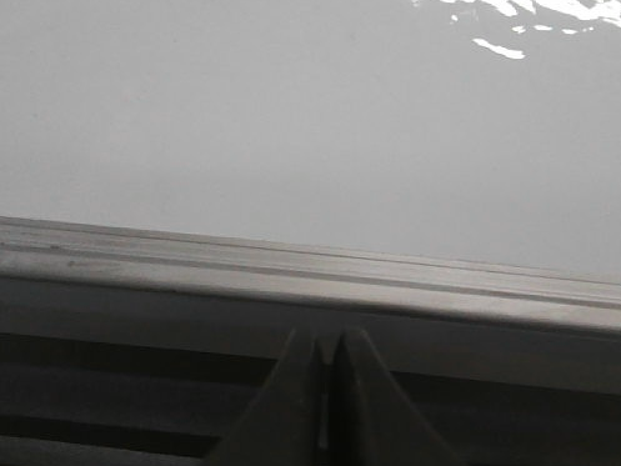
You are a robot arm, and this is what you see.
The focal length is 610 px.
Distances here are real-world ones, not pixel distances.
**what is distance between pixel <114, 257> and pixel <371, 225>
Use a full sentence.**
The vector from pixel <114, 257> to pixel <371, 225> has a length of 3.4in.

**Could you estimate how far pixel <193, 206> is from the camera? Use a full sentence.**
From where the picture was taken, pixel <193, 206> is about 8.4in away.

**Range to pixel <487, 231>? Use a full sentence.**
Seen from the camera, pixel <487, 231> lies at a depth of 8.2in.

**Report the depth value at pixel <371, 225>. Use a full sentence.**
In this image, the depth of pixel <371, 225> is roughly 8.3in.

